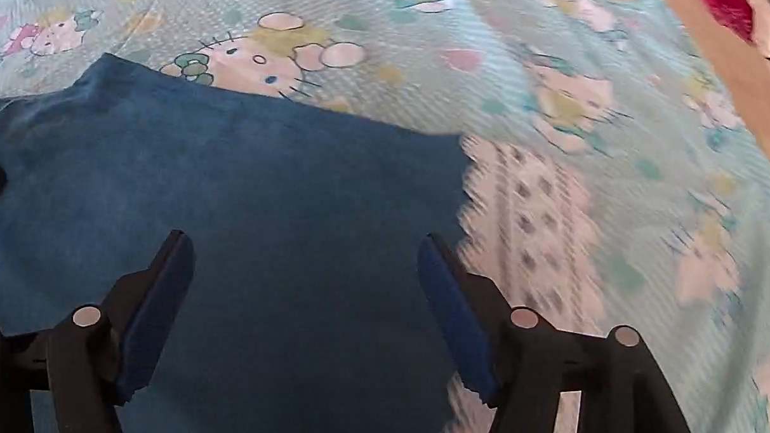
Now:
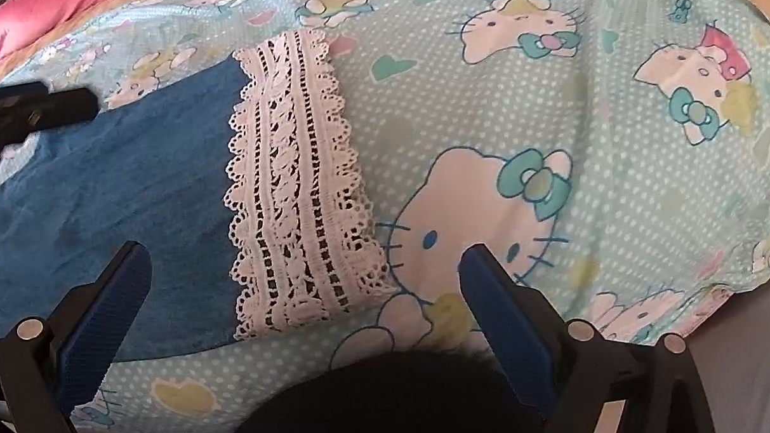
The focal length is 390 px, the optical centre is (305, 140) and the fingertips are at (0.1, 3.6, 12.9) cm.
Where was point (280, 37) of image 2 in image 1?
[534, 159]
